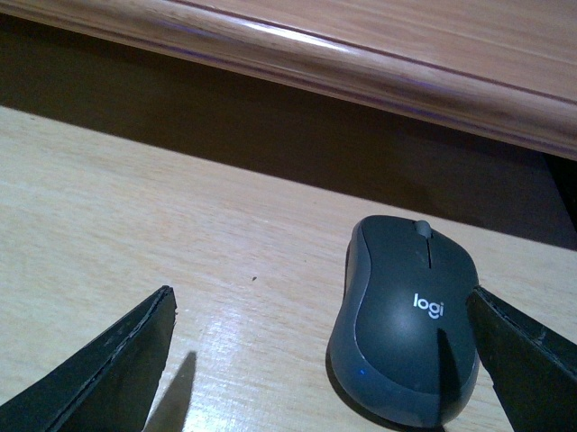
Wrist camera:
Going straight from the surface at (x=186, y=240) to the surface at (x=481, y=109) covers 5.7 inches.
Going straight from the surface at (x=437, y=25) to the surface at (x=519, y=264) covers 5.3 inches.
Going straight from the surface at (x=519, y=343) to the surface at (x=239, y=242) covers 4.9 inches.
